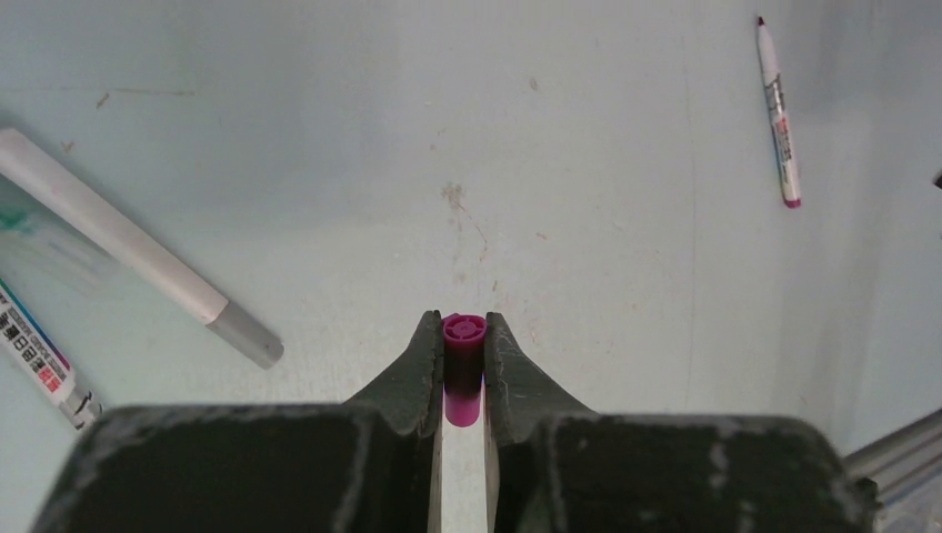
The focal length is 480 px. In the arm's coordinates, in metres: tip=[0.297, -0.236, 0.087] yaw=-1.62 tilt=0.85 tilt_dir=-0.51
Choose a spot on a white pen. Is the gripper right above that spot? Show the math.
White pen: at (767, 49)
Going straight down, the gripper lands at: (389, 283)
Error right in the picture ~ 0.254 m
Error up in the picture ~ 0.135 m
Picture right, in the arm's axes = (cos(yaw), sin(yaw)) = (cos(-1.62), sin(-1.62)) = (-0.049, -0.999)
Picture up, in the arm's axes = (-sin(yaw), cos(yaw)) = (0.999, -0.049)
Move = error right * picture right + error up * picture up = 0.254 * (-0.049, -0.999) + 0.135 * (0.999, -0.049) = (0.122, -0.260) m
Target = tip + move = (0.297, -0.236) + (0.122, -0.260) = (0.419, -0.496) m
Distance to move = sqrt(0.122**2 + (-0.260)**2) = 0.287 m
Lined up (within 0.02 m)? 0.287 >= 0.02, so no
